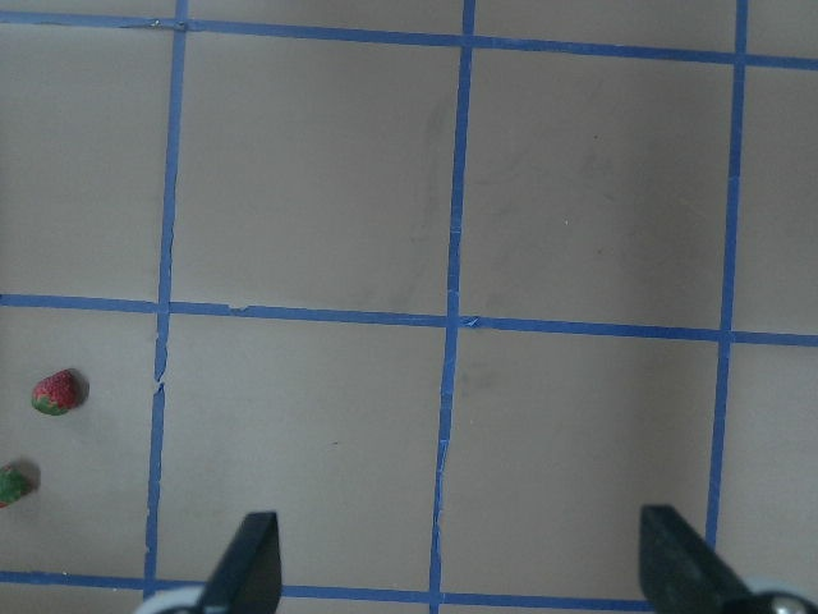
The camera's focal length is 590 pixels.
**Question:** What's the approach distance from the fingertips to the strawberry @ x=55, y=395?
**Answer:** 30.6 cm.

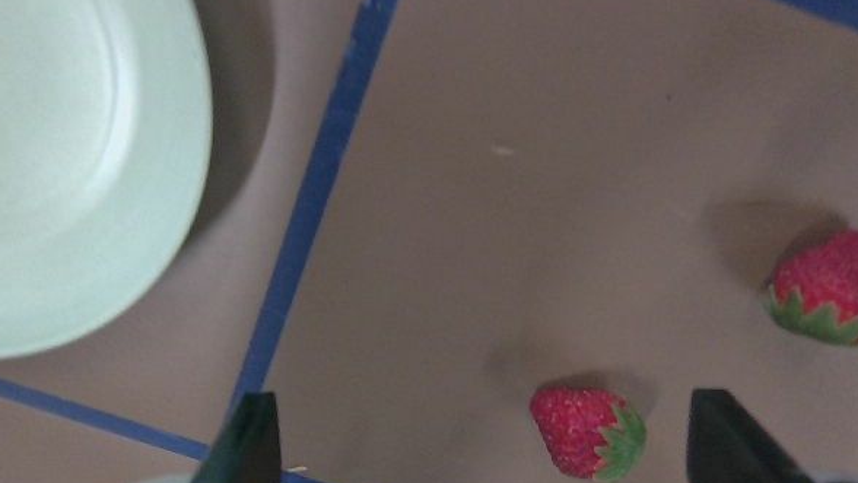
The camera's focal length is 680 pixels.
**Question:** What's the approach distance from the fingertips to the plate @ x=85, y=124?
**Answer:** 6.5 cm.

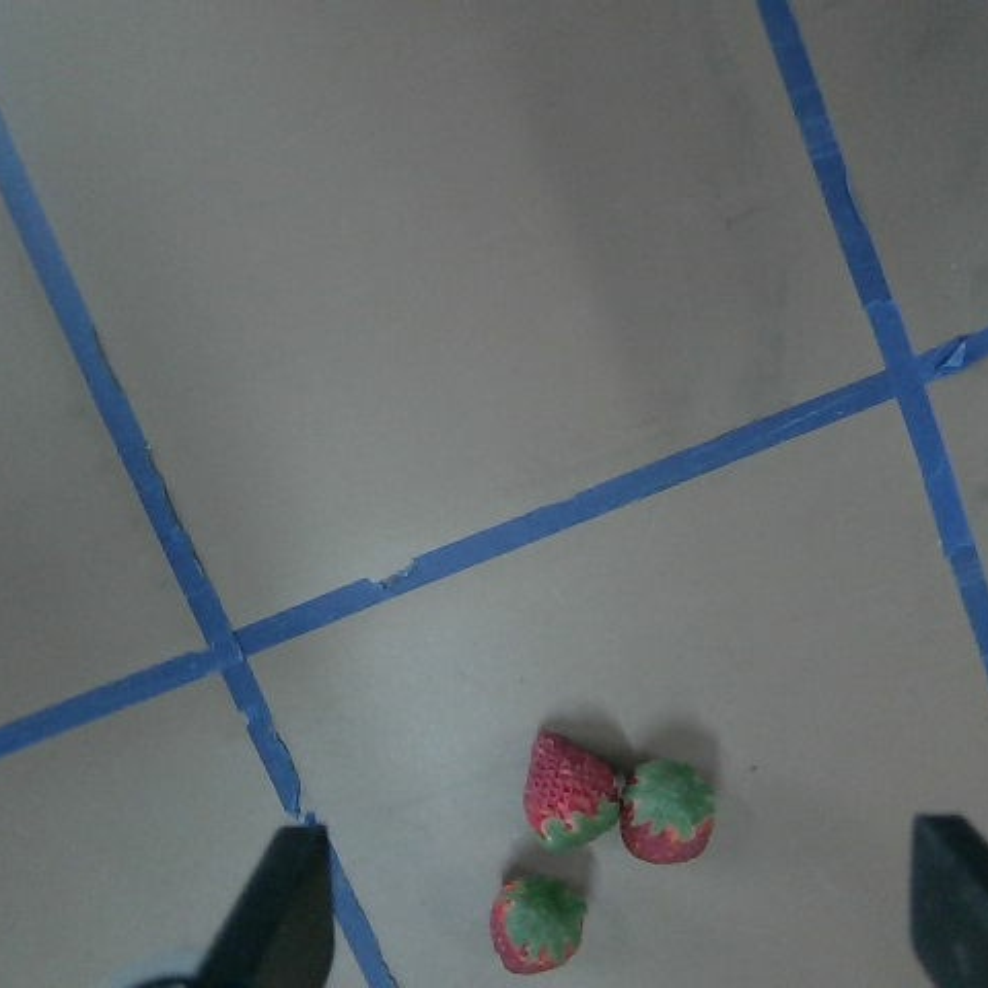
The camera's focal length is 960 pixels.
**Question:** What's the approach distance from the fingertips to the strawberry @ x=573, y=803?
**Answer:** 13.8 cm.

